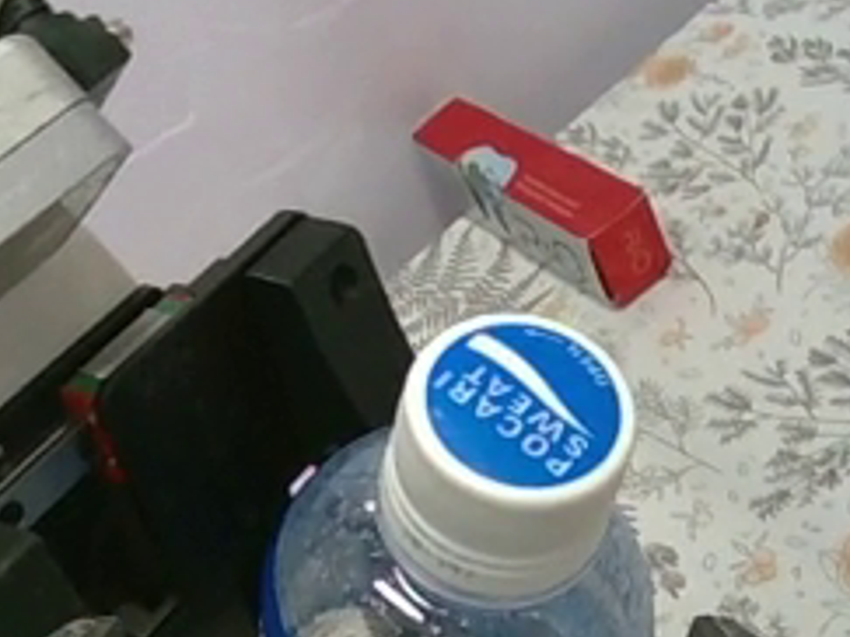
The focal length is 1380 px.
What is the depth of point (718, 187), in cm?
72.5
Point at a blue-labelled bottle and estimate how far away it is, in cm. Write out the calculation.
Pixel: (456, 635)
Edge pixels: (264, 612), (652, 612)
Size in pixels = 652 - 264 = 388 px
Real size ≈ 5.9 cm
Depth = focal length * real size / size in pixels = 1380 * 5.9 / 388 = 21.0 cm
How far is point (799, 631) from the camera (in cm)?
53.3
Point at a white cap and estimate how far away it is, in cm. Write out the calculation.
Pixel: (519, 418)
Edge pixels: (464, 594), (548, 320)
Size in pixels = sqrt((548 - 464)^2 + (594 - 320)^2) = 287 px
Real size ≈ 3.7 cm
Depth = focal length * real size / size in pixels = 1380 * 3.7 / 287 = 17.8 cm
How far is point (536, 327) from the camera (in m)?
0.175
